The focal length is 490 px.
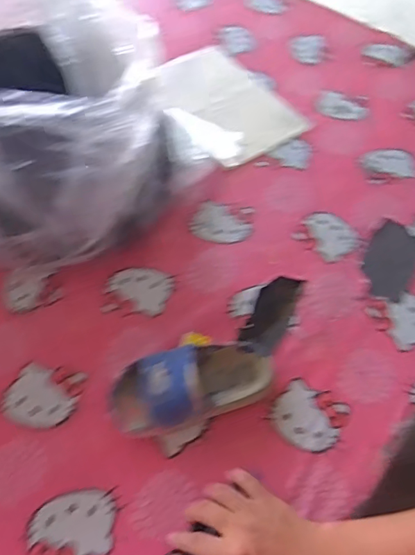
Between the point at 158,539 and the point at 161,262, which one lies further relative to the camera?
the point at 161,262

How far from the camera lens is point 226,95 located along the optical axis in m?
0.864

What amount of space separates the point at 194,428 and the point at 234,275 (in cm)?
20.2

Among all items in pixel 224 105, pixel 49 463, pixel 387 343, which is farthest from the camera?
pixel 224 105

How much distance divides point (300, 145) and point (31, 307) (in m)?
0.449

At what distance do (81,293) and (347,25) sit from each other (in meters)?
0.710

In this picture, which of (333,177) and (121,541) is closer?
(121,541)

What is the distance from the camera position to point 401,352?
56.1 centimetres

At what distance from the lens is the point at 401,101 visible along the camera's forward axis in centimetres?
84.7

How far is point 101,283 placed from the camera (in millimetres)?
624

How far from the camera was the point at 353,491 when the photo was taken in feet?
1.555

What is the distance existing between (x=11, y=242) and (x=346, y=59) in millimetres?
657

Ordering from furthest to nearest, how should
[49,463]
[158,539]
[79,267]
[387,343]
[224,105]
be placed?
[224,105]
[79,267]
[387,343]
[49,463]
[158,539]

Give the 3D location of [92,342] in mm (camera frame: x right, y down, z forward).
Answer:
(-134, 77, 577)

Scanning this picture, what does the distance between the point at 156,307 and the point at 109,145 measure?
0.191m

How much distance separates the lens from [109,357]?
56.5 cm

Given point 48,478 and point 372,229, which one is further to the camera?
point 372,229

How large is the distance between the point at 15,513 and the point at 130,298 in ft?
0.865

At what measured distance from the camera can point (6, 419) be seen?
0.531 metres

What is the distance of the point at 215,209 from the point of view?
2.267 ft

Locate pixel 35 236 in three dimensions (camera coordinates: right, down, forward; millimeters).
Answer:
(-198, -45, 586)

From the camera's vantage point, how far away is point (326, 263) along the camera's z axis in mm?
641

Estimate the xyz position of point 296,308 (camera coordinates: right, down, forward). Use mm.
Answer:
(111, 39, 601)
